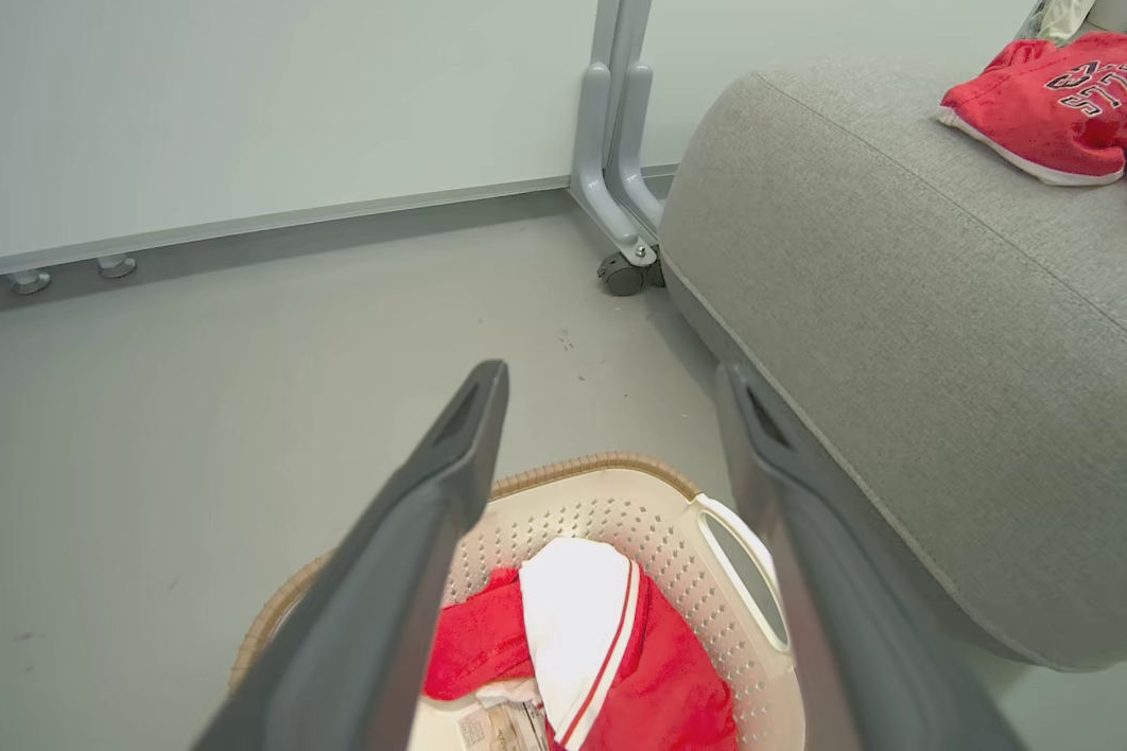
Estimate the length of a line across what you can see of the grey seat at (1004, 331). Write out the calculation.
Actual span ≈ 29.4 cm
Edge pixels: (888, 537), (1085, 189)
Span in the image = √((1085 − 888)² + (537 − 189)²) = 400 px
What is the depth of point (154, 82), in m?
0.47
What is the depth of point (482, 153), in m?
0.69
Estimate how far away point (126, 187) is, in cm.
51.9
